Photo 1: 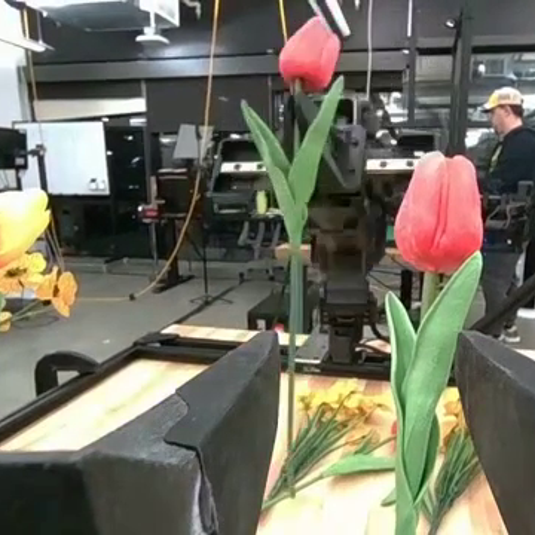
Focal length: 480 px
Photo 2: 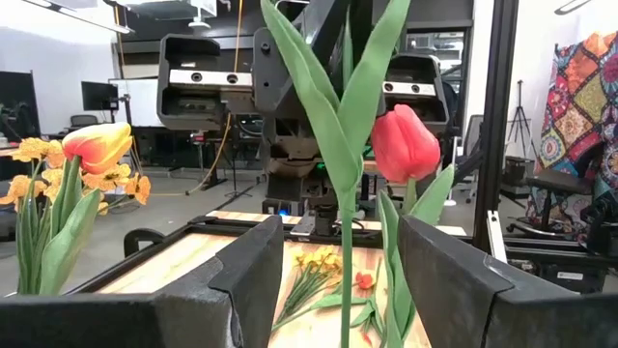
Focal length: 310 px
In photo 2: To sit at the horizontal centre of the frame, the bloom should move right.
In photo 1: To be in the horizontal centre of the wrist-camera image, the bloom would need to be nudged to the right.
